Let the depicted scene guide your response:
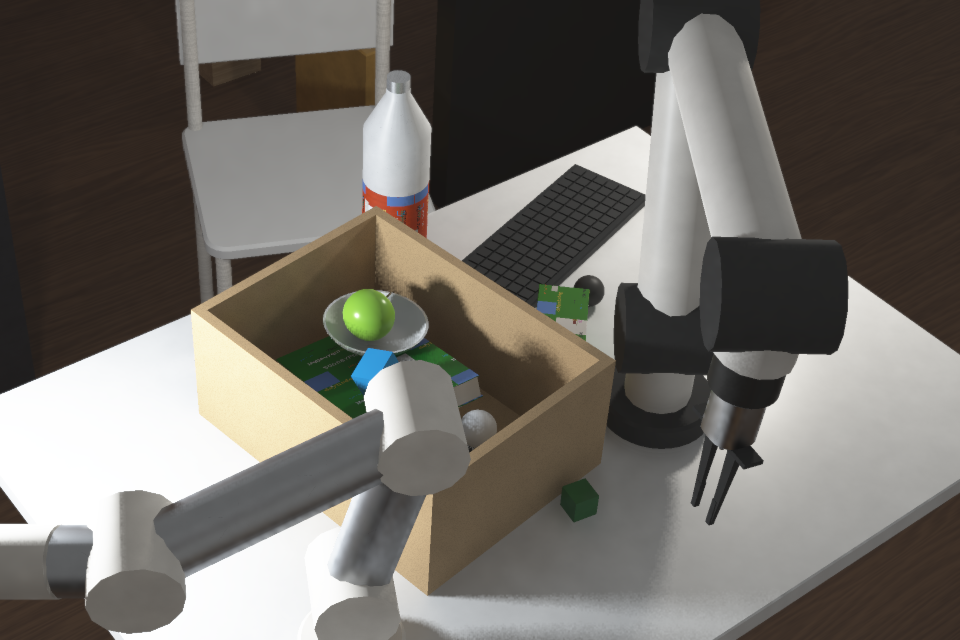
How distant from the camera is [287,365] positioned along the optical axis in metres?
2.020

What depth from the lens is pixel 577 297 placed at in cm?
214.1

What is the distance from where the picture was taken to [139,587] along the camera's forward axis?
1.447 m

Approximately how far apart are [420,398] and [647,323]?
1.604ft

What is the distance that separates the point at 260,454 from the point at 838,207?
2.349 meters

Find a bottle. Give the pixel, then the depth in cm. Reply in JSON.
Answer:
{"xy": [397, 156], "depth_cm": 210.4}

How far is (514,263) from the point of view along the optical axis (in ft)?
7.474

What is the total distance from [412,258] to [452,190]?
1791 millimetres

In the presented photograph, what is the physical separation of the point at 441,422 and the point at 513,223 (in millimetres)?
862

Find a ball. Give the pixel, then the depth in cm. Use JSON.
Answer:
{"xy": [478, 427], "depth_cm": 188.9}

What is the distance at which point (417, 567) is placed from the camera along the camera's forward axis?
72.16 inches

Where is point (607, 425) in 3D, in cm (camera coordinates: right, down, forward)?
(15.9, 13.2, 206.1)

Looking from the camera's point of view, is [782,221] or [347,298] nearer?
[782,221]

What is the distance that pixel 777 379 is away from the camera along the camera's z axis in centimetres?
160.1

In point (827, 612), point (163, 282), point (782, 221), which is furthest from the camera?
point (163, 282)

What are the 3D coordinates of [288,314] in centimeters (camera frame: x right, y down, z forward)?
(-23.9, -0.7, 205.7)

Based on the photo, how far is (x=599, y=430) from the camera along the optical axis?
1.968 meters

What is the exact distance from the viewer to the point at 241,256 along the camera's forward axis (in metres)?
3.029

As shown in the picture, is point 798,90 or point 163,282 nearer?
point 163,282
